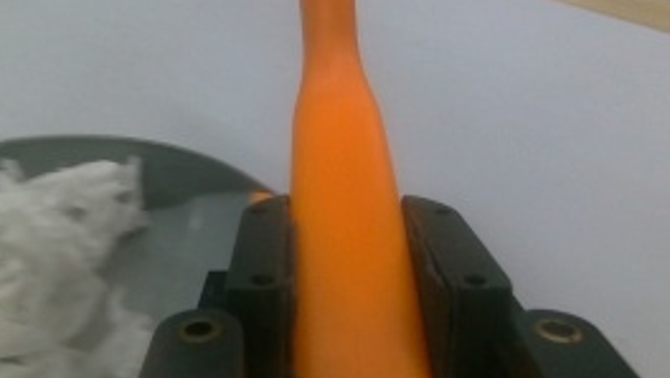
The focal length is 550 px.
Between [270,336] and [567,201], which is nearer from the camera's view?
[270,336]

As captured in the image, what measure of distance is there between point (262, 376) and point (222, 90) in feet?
0.663

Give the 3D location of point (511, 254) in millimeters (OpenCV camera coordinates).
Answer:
(59, 22, 189)

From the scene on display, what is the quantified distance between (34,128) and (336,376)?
0.214 meters

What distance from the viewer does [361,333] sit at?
85mm

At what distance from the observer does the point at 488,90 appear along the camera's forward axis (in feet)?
0.865

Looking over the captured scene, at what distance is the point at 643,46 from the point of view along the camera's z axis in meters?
0.296

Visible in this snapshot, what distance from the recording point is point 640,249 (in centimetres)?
19.2

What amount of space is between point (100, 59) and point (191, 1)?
0.079 meters

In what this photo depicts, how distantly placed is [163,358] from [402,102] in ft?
0.679

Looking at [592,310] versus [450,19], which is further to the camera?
[450,19]

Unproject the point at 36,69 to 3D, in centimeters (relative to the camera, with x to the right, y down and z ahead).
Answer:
(-15.3, -6.1, 27.4)

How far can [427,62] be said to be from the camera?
283mm

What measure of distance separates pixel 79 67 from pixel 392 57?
6.27 inches

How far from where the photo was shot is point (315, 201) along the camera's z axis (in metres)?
0.114

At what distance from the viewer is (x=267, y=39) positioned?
29.9 cm

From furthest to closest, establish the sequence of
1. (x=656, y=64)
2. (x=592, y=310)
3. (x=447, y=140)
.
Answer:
(x=656, y=64) → (x=447, y=140) → (x=592, y=310)

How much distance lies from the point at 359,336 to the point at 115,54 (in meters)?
0.252

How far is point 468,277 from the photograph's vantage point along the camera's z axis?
80mm

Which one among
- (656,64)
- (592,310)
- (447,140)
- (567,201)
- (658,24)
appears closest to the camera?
(592,310)

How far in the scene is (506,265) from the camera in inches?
7.32

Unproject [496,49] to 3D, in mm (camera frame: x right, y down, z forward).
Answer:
(83, -72, 293)

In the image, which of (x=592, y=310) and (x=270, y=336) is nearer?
(x=270, y=336)
